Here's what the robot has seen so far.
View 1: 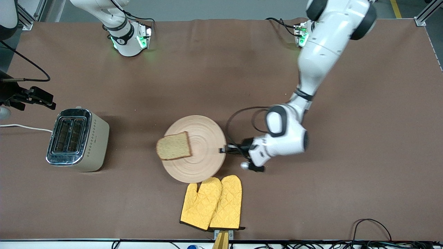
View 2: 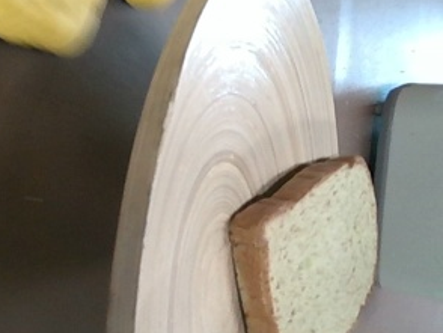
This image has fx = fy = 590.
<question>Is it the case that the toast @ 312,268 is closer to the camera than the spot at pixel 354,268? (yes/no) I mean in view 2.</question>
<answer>Yes.</answer>
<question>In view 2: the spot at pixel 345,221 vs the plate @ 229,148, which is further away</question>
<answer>The spot at pixel 345,221.</answer>
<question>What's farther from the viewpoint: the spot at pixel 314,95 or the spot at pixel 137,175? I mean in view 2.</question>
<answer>The spot at pixel 314,95.</answer>
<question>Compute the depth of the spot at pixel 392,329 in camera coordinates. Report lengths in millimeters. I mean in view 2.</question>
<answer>873mm.</answer>
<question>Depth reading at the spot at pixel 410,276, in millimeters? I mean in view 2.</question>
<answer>672mm.</answer>
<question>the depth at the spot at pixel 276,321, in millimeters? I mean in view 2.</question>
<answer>286mm.</answer>
